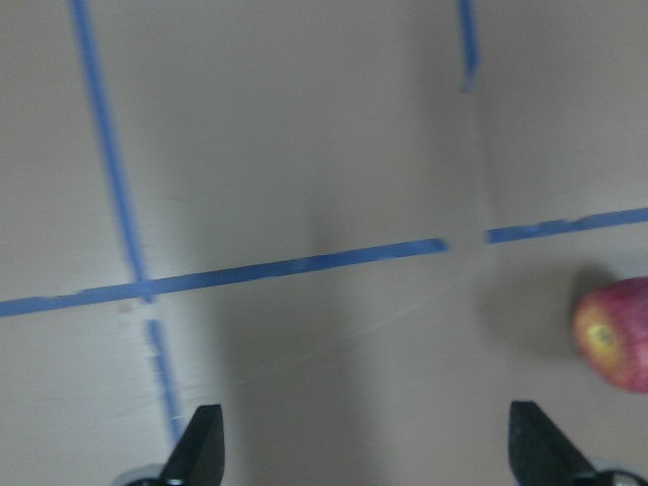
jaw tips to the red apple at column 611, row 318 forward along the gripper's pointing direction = 13 centimeters
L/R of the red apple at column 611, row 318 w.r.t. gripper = Right
